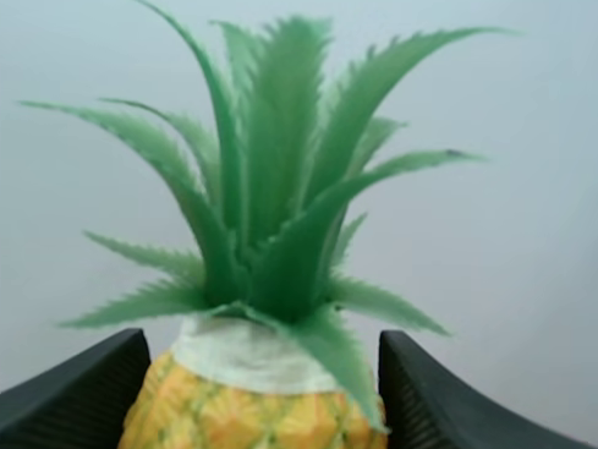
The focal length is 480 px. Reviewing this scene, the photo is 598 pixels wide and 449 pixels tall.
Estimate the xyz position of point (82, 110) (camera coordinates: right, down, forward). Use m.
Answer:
(-0.139, -0.074, 0.309)

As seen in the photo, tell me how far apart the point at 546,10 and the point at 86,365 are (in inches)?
12.83

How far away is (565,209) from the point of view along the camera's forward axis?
366mm

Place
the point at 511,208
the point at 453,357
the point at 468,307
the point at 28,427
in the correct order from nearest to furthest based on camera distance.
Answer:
the point at 28,427
the point at 511,208
the point at 468,307
the point at 453,357

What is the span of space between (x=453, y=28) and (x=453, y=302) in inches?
8.85

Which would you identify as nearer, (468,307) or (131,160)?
(131,160)

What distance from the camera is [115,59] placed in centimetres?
29.8

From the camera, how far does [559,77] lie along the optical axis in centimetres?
31.5

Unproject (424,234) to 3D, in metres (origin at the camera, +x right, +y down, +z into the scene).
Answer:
(0.100, 0.008, 0.371)

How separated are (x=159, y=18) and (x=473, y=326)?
35.0cm

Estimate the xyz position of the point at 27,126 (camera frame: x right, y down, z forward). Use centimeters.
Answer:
(-17.8, -6.4, 31.6)

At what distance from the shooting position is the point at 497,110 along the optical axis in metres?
0.324

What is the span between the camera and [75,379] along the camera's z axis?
0.090 m

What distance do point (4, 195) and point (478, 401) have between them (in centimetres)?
35.6

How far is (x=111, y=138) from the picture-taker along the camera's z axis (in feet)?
1.057

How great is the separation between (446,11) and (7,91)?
0.281m

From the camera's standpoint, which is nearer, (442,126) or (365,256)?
(442,126)

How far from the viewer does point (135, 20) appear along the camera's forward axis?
0.287 meters

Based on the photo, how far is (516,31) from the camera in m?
0.299

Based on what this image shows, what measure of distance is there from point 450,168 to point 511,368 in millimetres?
231

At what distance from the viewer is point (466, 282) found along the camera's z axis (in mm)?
396

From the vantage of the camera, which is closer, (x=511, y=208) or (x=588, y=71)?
(x=588, y=71)

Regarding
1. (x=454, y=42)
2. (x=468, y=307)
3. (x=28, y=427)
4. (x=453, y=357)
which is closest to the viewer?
(x=28, y=427)
